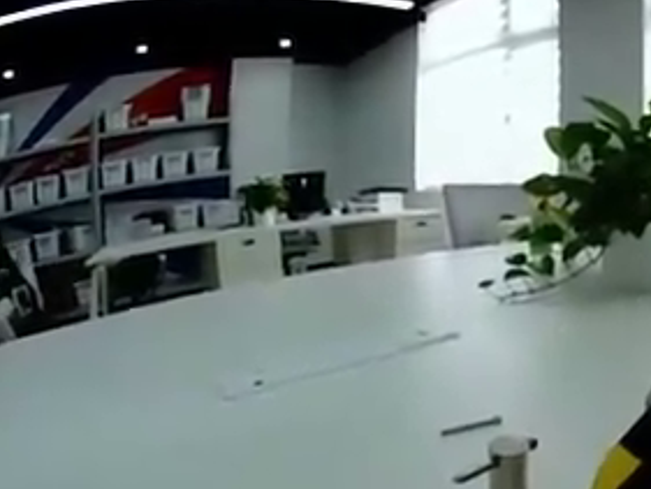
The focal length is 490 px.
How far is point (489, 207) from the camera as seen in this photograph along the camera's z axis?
6.106 feet

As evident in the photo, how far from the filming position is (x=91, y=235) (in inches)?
189.16

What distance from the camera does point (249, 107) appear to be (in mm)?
5765

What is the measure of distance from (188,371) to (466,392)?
13.15 inches

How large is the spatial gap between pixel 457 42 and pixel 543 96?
1.280m

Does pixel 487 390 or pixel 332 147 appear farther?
pixel 332 147

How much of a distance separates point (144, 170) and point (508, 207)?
4.201 metres

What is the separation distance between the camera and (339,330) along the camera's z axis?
26.06 inches

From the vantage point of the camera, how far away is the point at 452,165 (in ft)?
13.808

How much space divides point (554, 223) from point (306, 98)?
573.7 cm

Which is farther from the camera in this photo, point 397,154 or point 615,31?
point 397,154

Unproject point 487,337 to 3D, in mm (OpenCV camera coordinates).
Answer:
(198, 113, 571)

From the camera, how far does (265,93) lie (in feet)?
19.217

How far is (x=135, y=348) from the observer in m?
0.701

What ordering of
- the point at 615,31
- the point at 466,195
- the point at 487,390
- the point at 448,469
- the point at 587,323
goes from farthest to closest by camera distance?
the point at 615,31 > the point at 466,195 > the point at 587,323 > the point at 487,390 > the point at 448,469

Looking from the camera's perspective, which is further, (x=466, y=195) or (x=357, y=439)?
(x=466, y=195)

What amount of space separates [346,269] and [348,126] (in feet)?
17.115

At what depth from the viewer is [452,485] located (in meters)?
0.277

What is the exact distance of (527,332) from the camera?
571 millimetres

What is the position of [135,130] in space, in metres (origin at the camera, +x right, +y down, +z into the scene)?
(-2.133, -1.287, 5.020)

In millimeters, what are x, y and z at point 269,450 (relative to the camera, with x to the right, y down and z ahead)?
(-50, 153, 357)

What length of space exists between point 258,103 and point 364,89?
127.1 cm

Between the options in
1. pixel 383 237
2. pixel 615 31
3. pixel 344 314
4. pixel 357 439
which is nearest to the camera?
pixel 357 439
